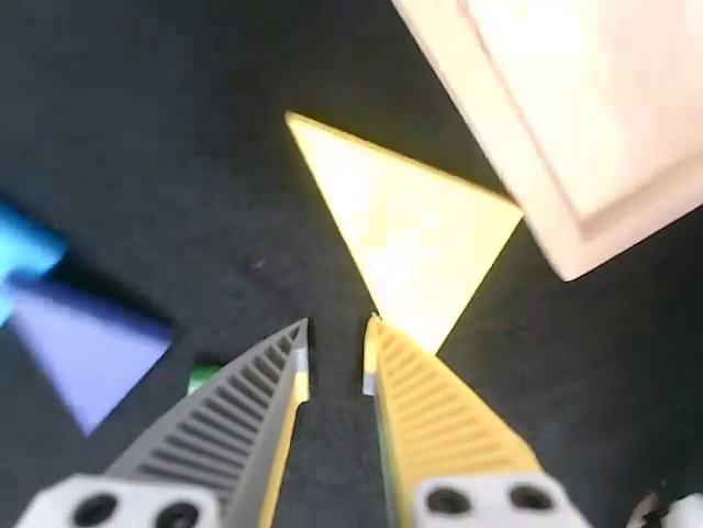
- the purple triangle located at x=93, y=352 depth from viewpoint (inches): 6
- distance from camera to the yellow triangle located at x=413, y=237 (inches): 5
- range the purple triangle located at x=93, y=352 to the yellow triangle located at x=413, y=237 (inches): 4
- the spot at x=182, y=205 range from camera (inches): 5
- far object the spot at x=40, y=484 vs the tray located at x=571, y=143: spot at x=40, y=484
